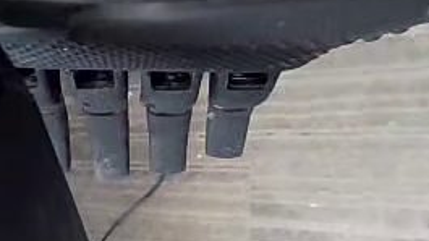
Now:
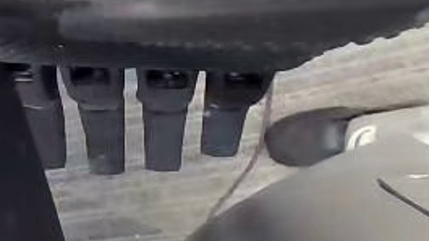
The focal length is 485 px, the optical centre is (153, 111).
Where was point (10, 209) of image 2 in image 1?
on the gripper
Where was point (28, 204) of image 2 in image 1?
on the gripper
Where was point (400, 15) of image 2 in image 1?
on the gripper
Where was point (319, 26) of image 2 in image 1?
on the gripper
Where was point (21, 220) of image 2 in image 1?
on the gripper
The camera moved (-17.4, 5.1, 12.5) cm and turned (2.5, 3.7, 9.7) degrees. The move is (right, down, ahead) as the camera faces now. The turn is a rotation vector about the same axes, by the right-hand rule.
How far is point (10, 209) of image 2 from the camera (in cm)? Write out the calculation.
Match in image 1: it moves with the camera, so can't triangulate
Depth by eye ≈ 6.0 cm
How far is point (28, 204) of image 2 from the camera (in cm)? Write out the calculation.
Match in image 1: it moves with the camera, so can't triangulate
Depth by eye ≈ 6.4 cm
